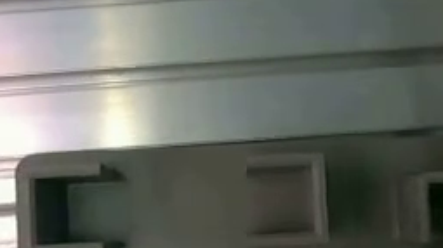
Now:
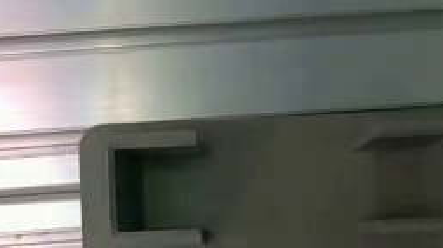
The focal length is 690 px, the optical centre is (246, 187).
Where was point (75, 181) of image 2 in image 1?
[13, 201]
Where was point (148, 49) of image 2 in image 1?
[78, 89]
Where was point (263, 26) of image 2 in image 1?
[172, 70]
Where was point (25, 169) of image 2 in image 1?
out of view
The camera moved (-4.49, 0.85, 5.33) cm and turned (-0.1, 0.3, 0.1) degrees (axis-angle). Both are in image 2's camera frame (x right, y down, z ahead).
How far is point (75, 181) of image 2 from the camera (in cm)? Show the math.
In image 1: (13, 201)
Lens distortion: small
With the camera's turn undone = (13, 201) rotated by (0.1, -0.3, -0.1) degrees = (9, 200)
Disparity in x = 9 - 75 = -66 px
Pixels from centre = 9 - 246 = -237 px
Depth = (focal length * move right - pixels from centre * move ahead) / disparity = (690 * (-4.49) - (-237) * 5.33) / (-66) = (-3098.1 - (-1263.21)) / (-66) = -1834.89 / (-66) = 27.8 cm
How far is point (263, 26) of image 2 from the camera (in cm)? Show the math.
In image 1: (172, 70)
Lens distortion: small
With the camera's turn undone = (172, 70) rotated by (0.1, -0.3, -0.1) degrees = (168, 69)
Disparity in x = 168 - 263 = -95 px
Pixels from centre = 168 - 246 = -78 px
Depth = (focal length * move right - pixels from centre * move ahead) / disparity = (690 * (-4.49) - (-78) * 5.33) / (-95) = (-3098.1 - (-415.74)) / (-95) = -2682.36 / (-95) = 28.2 cm
